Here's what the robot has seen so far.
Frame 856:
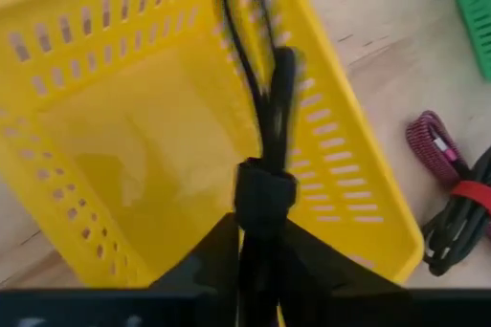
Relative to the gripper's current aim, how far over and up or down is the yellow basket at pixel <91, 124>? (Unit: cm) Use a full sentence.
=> In the plane perpendicular to the gripper's axis, the tool must move to align with the yellow basket at pixel <91, 124> by 6.8 cm left and 3.1 cm up.
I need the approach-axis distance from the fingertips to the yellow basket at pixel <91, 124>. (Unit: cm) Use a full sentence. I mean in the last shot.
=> Depth-wise, along the approach, the yellow basket at pixel <91, 124> lies in front of the fingers by 3.3 cm.
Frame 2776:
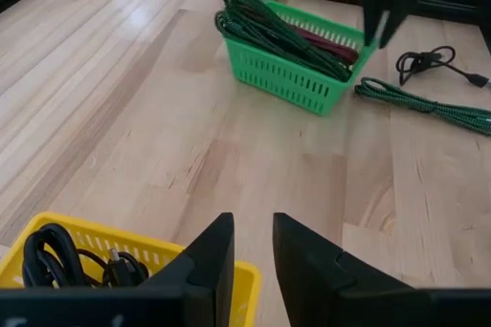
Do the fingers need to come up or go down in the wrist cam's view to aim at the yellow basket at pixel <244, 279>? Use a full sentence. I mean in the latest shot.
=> From the wrist cam's viewpoint, getting the tool on the yellow basket at pixel <244, 279> means going down.
